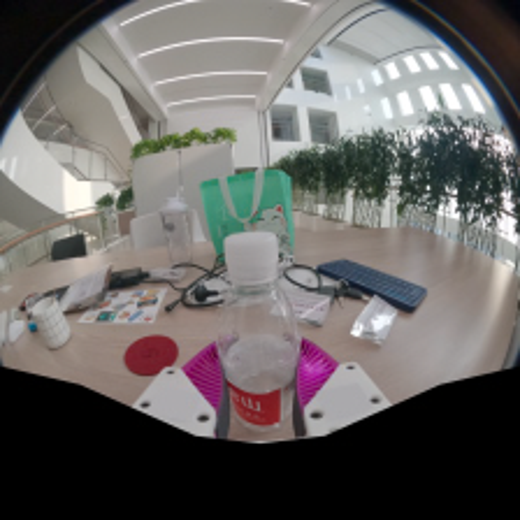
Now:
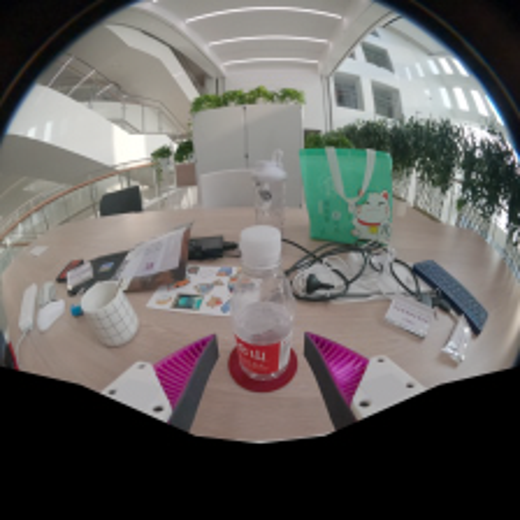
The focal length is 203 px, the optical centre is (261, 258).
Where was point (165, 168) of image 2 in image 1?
[109, 216]
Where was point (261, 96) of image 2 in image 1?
[195, 138]
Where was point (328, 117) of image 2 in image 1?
[265, 153]
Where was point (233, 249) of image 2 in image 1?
[147, 277]
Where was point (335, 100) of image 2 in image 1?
[271, 135]
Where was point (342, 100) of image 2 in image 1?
[279, 134]
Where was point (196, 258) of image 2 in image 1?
[117, 286]
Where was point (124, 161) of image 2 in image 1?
[72, 209]
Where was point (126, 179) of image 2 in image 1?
[75, 229]
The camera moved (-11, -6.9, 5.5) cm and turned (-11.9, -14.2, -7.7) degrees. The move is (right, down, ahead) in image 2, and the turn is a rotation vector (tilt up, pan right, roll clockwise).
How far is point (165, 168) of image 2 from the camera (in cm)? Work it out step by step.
In image 1: (109, 216)
Lens distortion: too large to triangulate
Depth ≈ 275.0 cm
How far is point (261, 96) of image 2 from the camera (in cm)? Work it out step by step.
In image 1: (195, 138)
Lens distortion: too large to triangulate
Depth ≈ 211.3 cm
